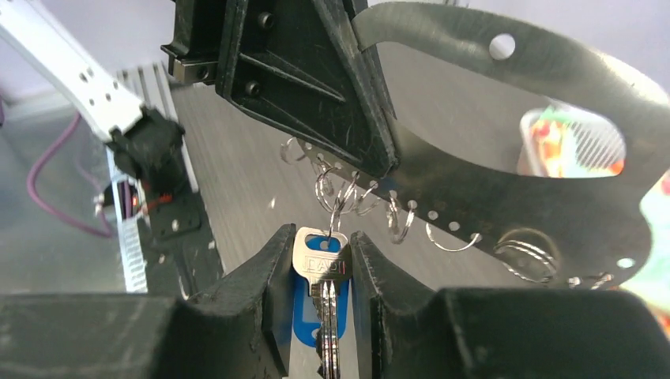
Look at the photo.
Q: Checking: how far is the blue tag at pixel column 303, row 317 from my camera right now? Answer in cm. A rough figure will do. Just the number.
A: 12
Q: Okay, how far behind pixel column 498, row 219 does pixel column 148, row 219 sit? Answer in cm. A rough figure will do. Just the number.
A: 38
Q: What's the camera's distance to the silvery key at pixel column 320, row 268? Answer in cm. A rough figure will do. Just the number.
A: 12
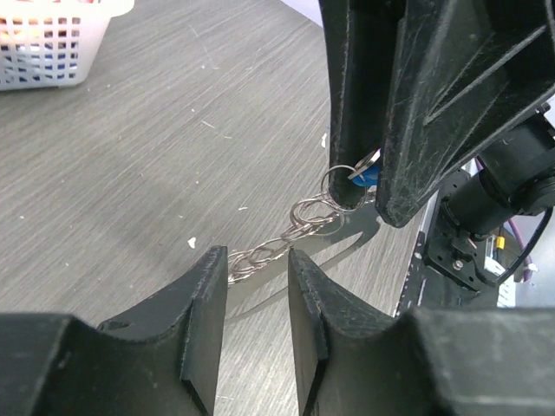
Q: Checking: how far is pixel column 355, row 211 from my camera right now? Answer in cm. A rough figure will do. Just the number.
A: 42
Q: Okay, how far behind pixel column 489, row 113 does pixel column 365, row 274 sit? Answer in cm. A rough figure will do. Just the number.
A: 23
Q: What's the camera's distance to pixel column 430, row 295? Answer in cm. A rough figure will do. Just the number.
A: 39
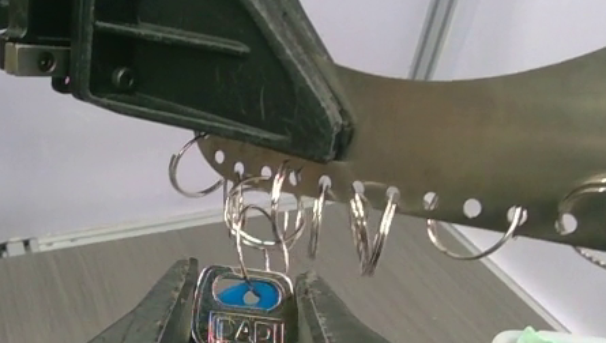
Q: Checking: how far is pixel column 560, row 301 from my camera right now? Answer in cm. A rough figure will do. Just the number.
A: 84
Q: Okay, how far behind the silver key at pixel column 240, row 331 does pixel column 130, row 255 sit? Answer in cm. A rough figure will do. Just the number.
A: 66
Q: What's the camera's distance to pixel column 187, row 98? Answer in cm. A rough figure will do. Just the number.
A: 17
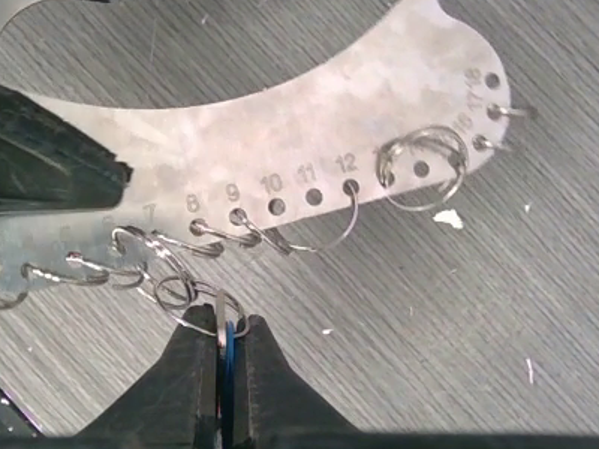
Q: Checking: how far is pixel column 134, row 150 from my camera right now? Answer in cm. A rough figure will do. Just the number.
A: 15
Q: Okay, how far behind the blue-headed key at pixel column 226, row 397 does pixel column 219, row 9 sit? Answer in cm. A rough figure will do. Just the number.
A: 14
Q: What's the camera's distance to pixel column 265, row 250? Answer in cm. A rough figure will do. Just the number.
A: 25
